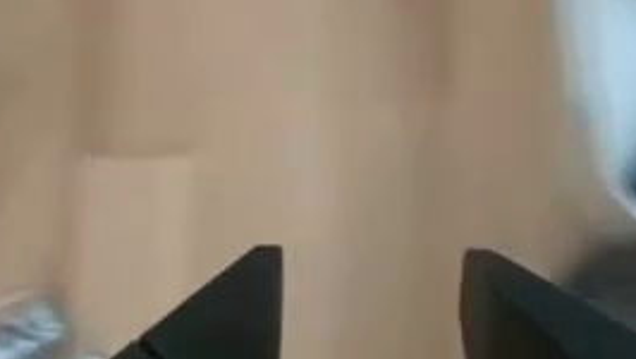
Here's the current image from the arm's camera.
### distance camera point column 307, row 247
25.7 centimetres.

### Estimate the camera's range to point column 142, row 343.
7.4 centimetres.

### how far away is point column 168, row 72 from the camera in this shot
27.5 centimetres.

